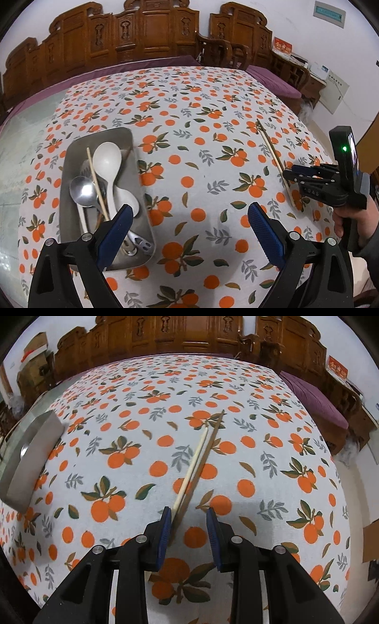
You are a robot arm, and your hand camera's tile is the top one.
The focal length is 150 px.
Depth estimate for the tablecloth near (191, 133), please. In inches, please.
Looks like 12.4 inches.
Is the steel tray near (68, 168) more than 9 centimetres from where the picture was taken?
Yes
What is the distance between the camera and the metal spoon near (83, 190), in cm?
Approximately 17.4 centimetres.
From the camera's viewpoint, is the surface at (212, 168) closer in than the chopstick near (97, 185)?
No
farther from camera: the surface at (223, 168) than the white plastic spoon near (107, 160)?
Yes
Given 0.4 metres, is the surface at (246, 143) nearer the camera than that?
Yes
